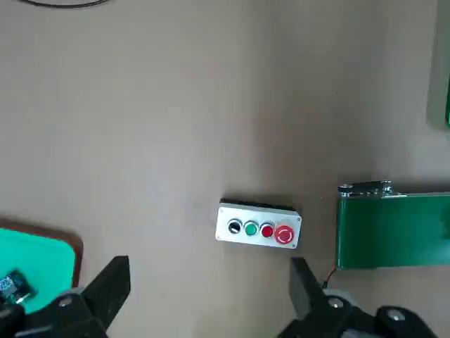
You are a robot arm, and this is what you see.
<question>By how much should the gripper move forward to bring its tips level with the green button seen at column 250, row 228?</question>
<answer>About 381 mm</answer>
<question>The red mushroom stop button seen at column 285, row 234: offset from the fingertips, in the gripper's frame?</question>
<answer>118 mm right, then 118 mm down, then 373 mm forward</answer>
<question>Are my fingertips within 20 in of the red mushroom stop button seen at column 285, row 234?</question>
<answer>Yes</answer>
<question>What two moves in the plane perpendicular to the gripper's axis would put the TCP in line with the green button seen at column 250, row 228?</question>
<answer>51 mm right, then 109 mm down</answer>
